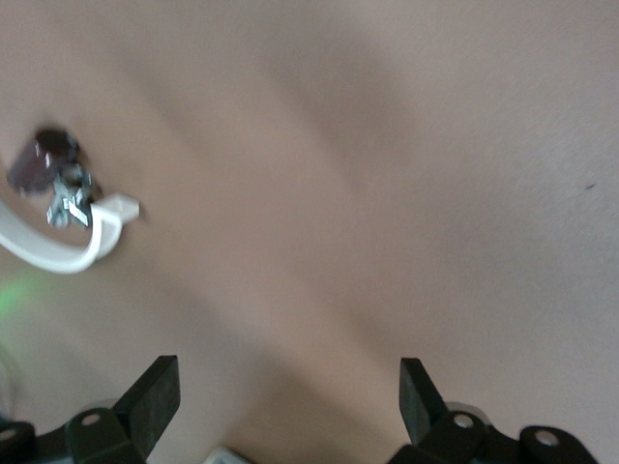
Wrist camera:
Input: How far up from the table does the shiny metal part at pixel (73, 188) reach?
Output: 1.8 centimeters
